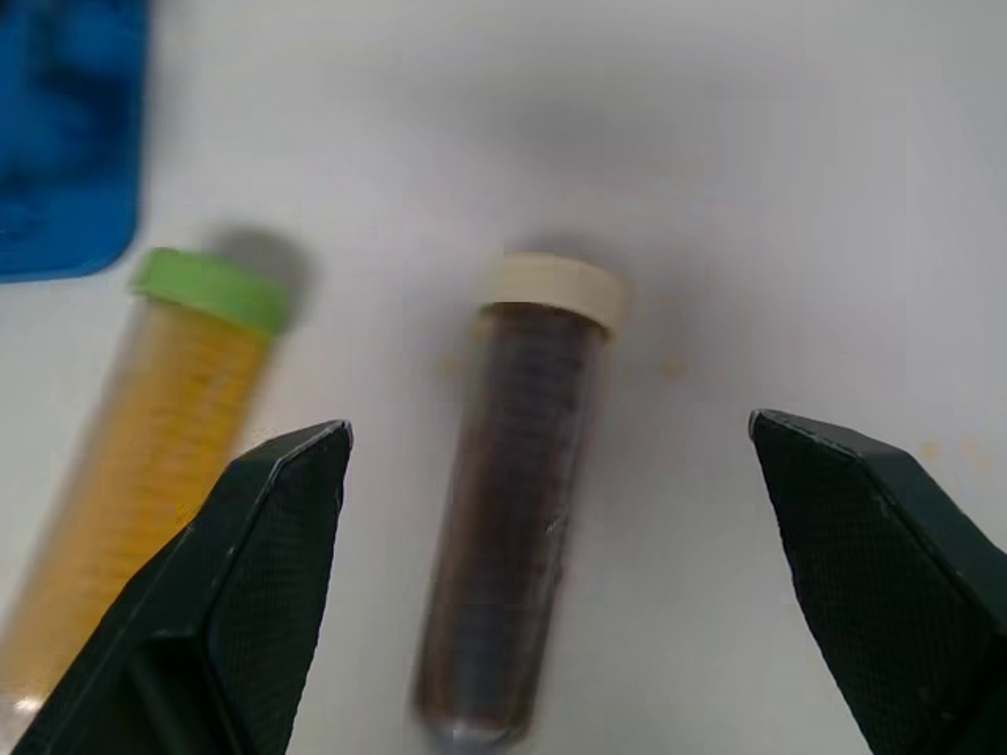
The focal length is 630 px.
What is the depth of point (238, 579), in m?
0.062
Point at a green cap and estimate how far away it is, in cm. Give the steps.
Location: (208, 283)
Edges: (205, 312), (222, 260)
Span in the image = √((222 − 205)² + (312 − 260)²) = 55 px
Physical span ≈ 1.3 cm
Distance = focal length × physical span / span in the image = 630 × 1.3 / 55 = 14.9 cm
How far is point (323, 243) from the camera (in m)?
0.170
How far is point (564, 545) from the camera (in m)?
0.147
